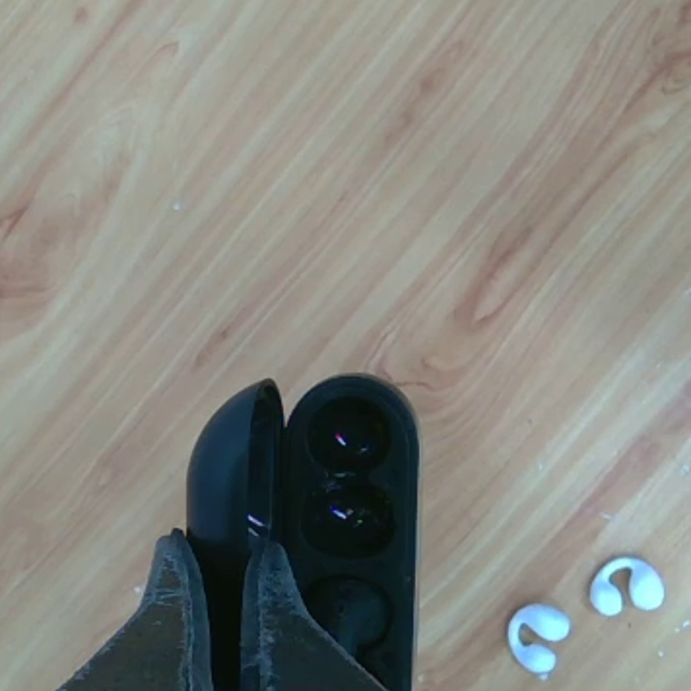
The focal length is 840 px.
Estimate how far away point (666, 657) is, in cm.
34.5
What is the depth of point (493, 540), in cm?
36.2
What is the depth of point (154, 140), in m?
0.41
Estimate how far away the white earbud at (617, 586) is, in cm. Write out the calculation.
Actual size: about 2.7 cm
Opposite edges: (591, 590), (660, 580)
Size in pixels = sqrt((660 - 591)^2 + (590 - 580)^2) = 70 px
Distance from the camera = focal length * actual size / size in pixels = 840 * 2.7 / 70 = 32.4 cm
